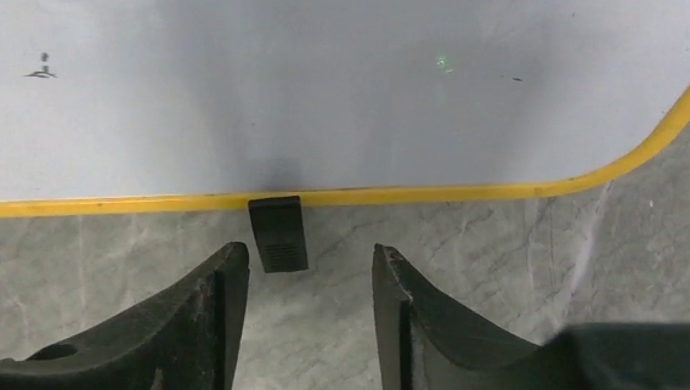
Prompt: i need the depth for the surface at column 51, row 287
Response: 16.2 centimetres

Prompt: i need the depth for the surface at column 409, row 306
Response: 10.0 centimetres

Prompt: i need the depth for the surface at column 603, row 239
Response: 17.5 centimetres

Prompt: i need the depth for the surface at column 553, row 312
Response: 17.5 centimetres

